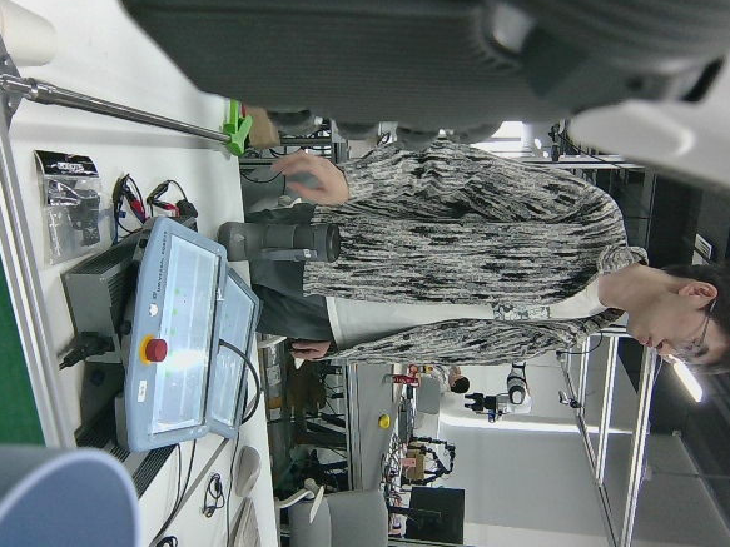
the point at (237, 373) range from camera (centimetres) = 104.5
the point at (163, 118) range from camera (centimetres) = 85.4
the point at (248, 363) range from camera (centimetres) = 108.7
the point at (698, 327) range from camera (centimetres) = 101.3
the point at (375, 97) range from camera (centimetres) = 9.5
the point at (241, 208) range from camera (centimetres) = 120.2
